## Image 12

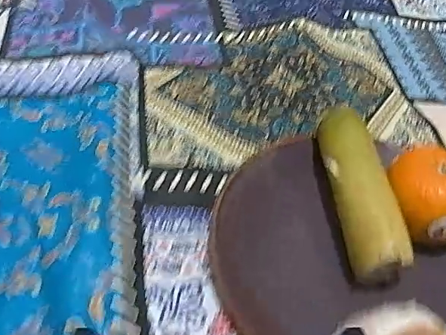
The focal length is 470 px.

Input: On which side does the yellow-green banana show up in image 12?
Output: Right.
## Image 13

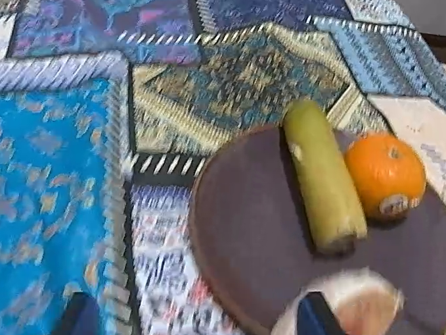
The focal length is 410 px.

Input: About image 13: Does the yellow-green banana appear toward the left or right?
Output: Right.
